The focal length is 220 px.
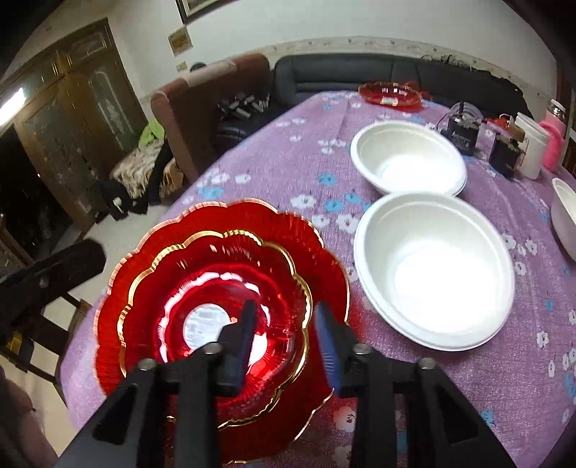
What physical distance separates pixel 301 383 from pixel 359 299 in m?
0.081

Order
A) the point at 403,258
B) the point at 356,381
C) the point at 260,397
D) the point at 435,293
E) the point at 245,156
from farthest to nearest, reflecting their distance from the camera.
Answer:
the point at 245,156 > the point at 403,258 > the point at 435,293 > the point at 260,397 > the point at 356,381

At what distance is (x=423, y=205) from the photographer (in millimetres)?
156

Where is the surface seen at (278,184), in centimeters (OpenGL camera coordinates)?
(-0.7, 7.9, -26.3)

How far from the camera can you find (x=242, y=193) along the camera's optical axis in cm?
26.2

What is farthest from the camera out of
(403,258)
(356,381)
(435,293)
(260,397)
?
(403,258)

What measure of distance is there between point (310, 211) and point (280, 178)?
2.88 inches

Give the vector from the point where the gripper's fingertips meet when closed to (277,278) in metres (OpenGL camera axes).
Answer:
(-0.006, 0.014, -0.037)

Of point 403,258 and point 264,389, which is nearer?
point 264,389

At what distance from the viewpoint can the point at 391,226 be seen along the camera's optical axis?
160 millimetres

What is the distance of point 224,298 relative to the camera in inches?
6.93

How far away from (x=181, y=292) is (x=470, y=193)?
34.7 centimetres

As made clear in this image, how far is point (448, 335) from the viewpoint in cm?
9.1

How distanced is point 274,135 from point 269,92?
131.5 cm

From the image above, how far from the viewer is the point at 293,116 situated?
406 millimetres

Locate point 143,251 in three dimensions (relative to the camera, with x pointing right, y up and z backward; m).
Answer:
(-0.134, -0.002, -0.181)

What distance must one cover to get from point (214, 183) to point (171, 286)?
0.524 feet

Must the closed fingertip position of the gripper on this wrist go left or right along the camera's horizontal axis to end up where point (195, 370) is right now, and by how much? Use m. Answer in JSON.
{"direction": "left", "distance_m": 0.031}

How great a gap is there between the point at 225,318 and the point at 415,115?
51.1 centimetres

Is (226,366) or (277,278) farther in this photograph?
(277,278)

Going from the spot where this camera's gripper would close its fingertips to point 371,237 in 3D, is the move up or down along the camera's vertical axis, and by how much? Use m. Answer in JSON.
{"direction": "up", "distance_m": 0.045}

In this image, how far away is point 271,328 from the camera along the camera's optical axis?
0.151 metres

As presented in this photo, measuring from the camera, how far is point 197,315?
6.71 inches

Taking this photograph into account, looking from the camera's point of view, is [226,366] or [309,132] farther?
[309,132]

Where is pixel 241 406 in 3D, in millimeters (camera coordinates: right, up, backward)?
(-25, -93, -104)

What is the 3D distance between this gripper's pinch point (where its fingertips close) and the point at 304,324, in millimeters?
15

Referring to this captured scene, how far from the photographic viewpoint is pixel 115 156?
6.755 feet
